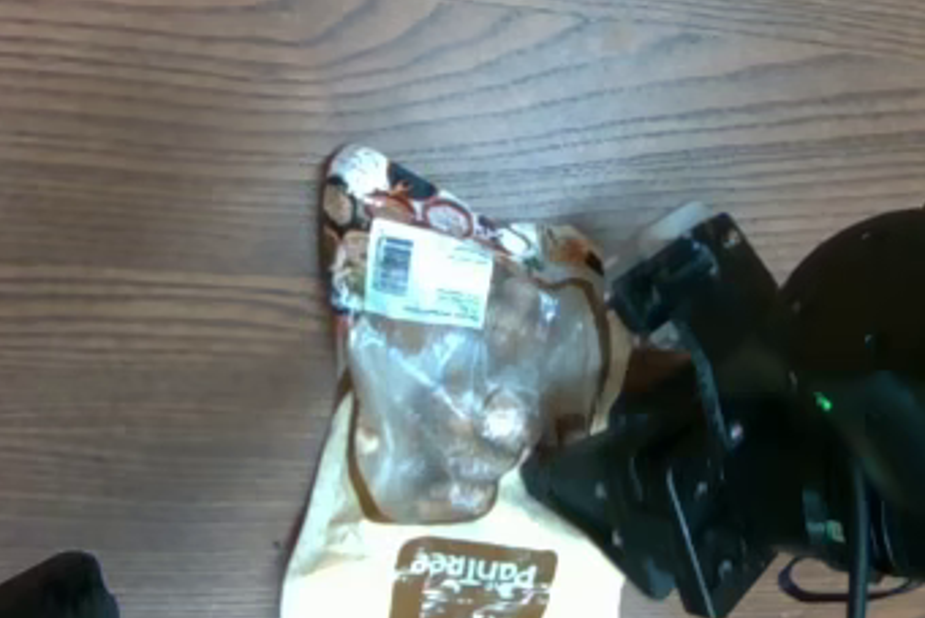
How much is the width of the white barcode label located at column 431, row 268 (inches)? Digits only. 2.0
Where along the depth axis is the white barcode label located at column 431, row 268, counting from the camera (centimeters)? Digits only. 36.5
